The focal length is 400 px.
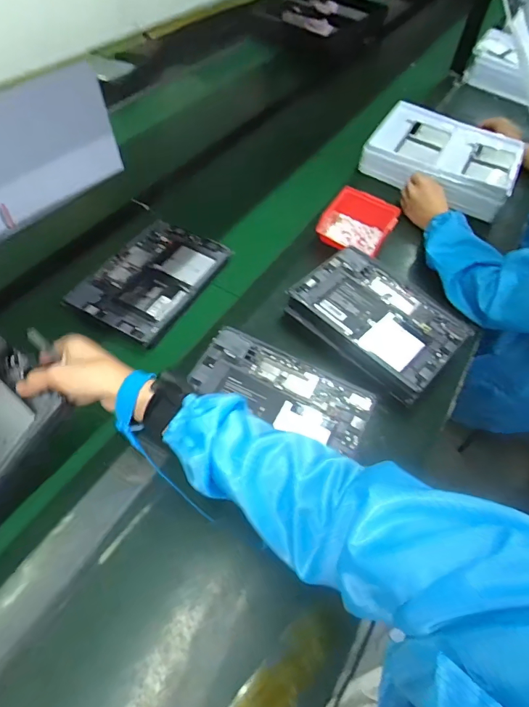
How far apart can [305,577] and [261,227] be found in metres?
0.658

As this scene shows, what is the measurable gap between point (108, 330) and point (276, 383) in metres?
0.278

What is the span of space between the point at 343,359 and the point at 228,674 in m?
0.429

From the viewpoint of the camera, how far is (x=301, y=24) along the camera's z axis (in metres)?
1.597

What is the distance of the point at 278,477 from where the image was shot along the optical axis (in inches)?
15.59

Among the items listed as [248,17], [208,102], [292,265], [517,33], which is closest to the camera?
[292,265]

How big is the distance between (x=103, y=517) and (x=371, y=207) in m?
0.741

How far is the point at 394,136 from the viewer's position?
3.354ft

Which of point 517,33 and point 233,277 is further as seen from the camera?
point 517,33

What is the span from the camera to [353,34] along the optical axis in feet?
5.045

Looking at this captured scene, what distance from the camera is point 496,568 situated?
236 mm

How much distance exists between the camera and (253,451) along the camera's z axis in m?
0.400

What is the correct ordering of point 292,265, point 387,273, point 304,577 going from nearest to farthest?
1. point 304,577
2. point 387,273
3. point 292,265

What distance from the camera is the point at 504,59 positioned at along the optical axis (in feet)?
4.431

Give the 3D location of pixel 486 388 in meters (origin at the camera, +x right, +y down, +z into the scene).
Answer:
(0.580, 0.091, 1.029)

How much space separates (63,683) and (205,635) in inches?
6.55

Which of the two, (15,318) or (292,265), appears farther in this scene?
(292,265)

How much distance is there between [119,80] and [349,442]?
3.971ft

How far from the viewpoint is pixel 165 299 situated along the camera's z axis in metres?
0.682

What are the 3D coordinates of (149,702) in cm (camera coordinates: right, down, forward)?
(-11.8, 35.8, 41.1)

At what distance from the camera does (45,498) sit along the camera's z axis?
509mm

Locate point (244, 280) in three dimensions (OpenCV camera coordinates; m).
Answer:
(-0.036, -0.133, 0.753)

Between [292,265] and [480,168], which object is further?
[480,168]
